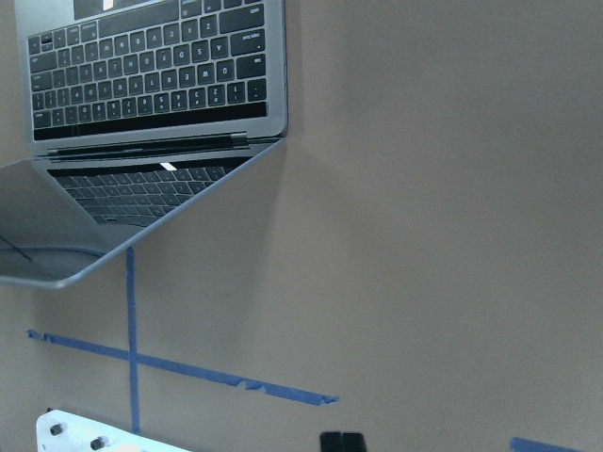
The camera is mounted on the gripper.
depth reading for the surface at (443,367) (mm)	306
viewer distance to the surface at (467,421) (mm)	302
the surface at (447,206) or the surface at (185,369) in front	surface at (447,206)
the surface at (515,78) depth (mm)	273
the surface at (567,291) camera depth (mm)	270
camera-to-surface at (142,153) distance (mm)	393
